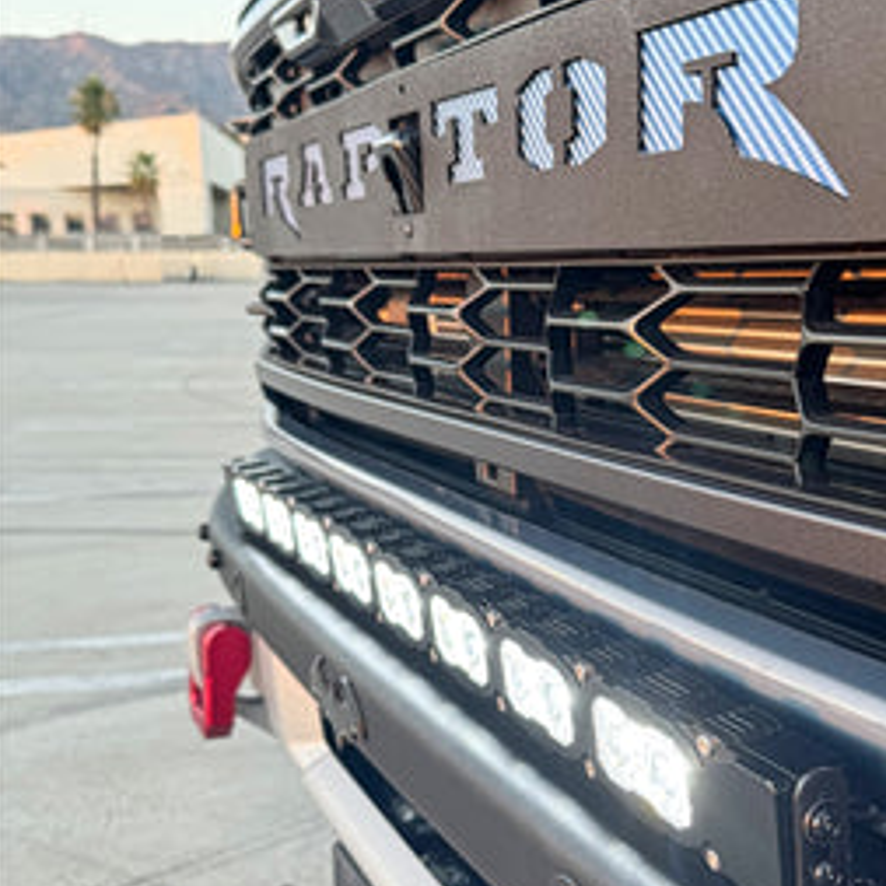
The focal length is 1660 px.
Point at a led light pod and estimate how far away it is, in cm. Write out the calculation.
Position in the image: (642, 761)
Endpoints: (593, 702), (691, 824)
Apparent size = √((691 - 593)² + (824 - 702)²) = 156 px
Real size ≈ 7.2 cm
Depth = focal length × real size / apparent size = 1660 × 7.2 / 156 = 76.6 cm
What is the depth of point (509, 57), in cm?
88.6
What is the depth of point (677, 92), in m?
0.759
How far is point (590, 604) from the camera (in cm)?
87.9
